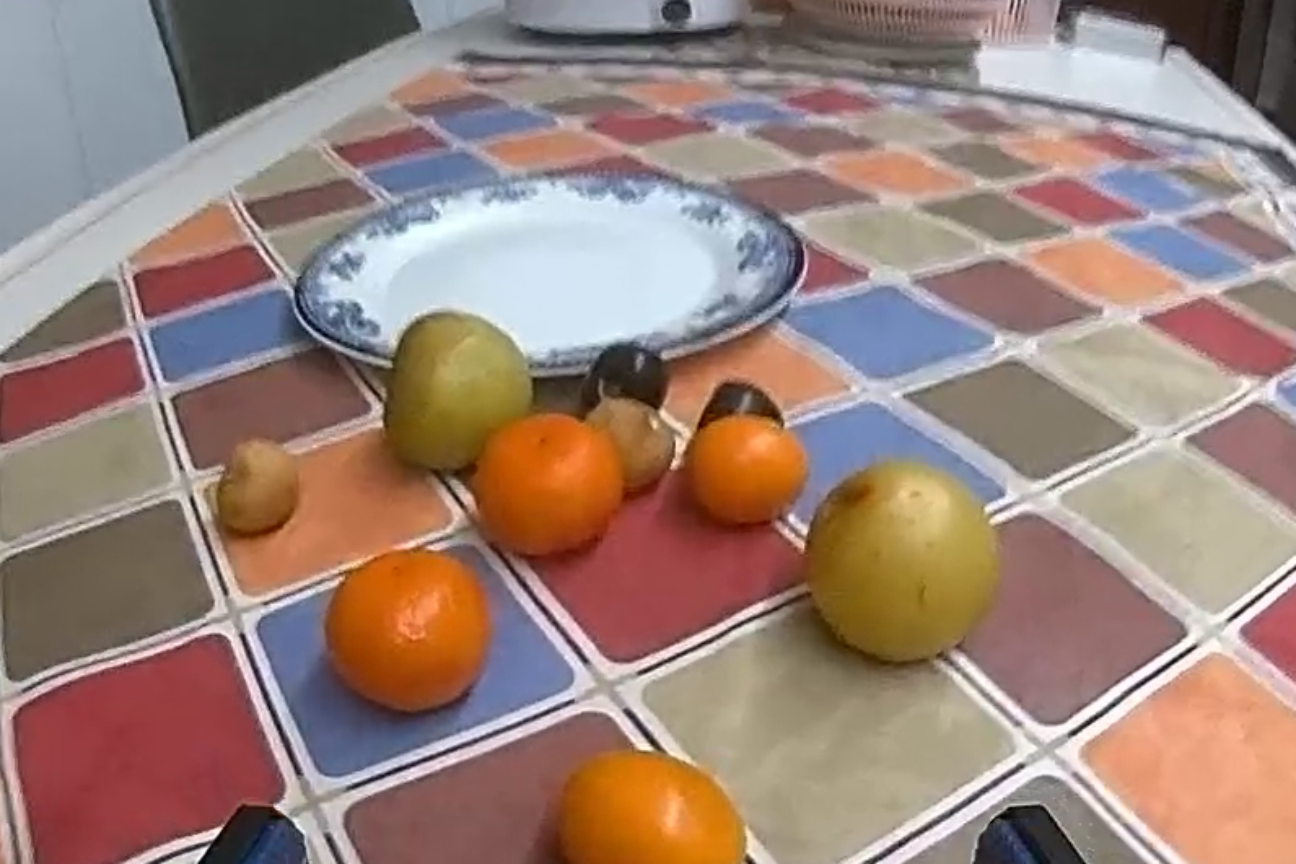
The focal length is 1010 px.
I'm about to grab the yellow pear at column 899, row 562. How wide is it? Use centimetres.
Just about 5 cm.
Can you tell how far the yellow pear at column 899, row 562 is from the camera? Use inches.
The yellow pear at column 899, row 562 sits about 9 in away.
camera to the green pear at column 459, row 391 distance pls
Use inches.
Close to 11 in.
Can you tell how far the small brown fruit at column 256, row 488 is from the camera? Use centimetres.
That's 28 cm.
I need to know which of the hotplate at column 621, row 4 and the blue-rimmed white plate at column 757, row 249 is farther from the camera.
the hotplate
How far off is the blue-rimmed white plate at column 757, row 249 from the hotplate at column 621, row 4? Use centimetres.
It's about 52 cm.
